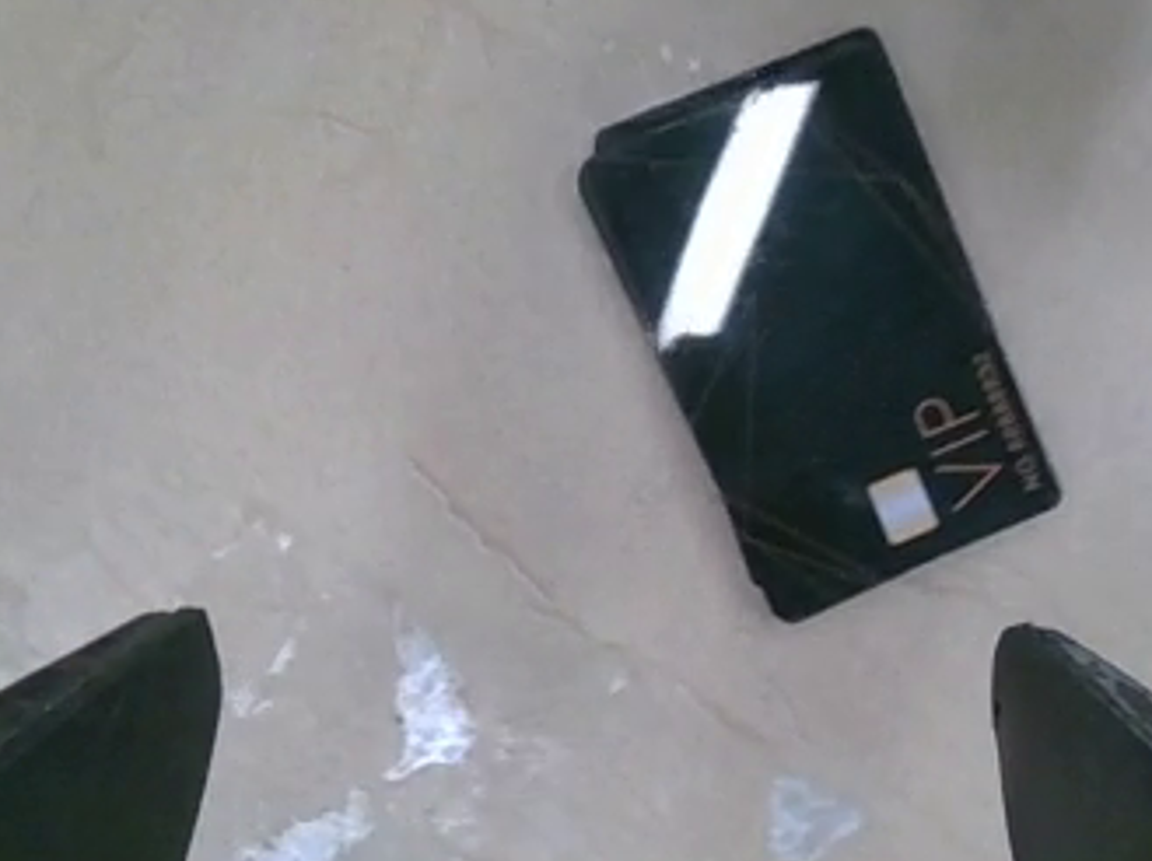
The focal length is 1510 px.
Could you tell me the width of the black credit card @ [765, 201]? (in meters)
0.05 metres
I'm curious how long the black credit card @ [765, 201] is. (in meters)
0.09 metres
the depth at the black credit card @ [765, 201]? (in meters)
0.26 metres
